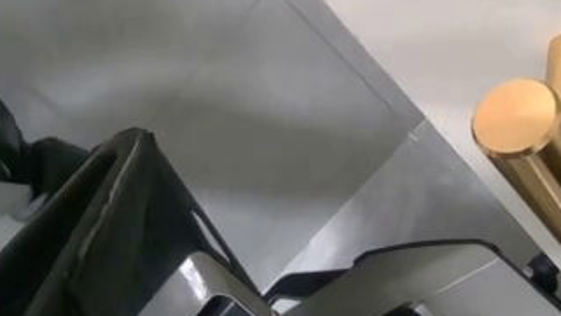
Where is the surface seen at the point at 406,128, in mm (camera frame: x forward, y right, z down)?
(873, 196, -46)

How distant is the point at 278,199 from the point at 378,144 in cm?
17.4

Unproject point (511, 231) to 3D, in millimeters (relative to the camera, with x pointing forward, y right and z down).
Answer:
(791, 330, 104)

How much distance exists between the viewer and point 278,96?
2.475 feet

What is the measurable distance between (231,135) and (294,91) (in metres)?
0.10

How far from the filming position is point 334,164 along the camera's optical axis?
0.87 meters

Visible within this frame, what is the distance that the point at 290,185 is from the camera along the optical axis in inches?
34.23

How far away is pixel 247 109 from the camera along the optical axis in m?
0.75

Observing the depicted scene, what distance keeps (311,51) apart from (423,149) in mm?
296

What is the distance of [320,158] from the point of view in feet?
2.80

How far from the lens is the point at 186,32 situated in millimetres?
652

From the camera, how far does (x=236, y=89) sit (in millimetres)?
726

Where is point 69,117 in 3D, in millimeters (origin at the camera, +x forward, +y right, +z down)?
(679, -236, -46)

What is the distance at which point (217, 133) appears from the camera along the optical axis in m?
0.76

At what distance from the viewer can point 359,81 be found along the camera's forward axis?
782 millimetres
